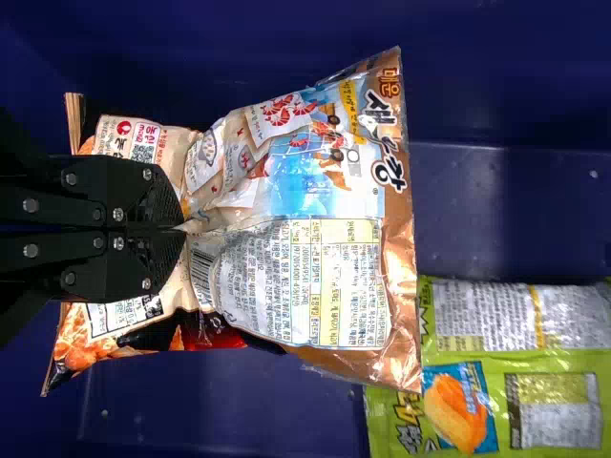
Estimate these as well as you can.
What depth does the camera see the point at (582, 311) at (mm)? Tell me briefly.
213 mm.
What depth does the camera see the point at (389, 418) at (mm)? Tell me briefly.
About 225 mm from the camera.
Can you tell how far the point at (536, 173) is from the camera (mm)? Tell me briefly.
Estimated at 267 mm.
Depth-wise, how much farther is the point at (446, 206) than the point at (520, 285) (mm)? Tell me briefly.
Just about 40 mm.
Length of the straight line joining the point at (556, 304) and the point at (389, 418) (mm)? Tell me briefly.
roughly 118 mm
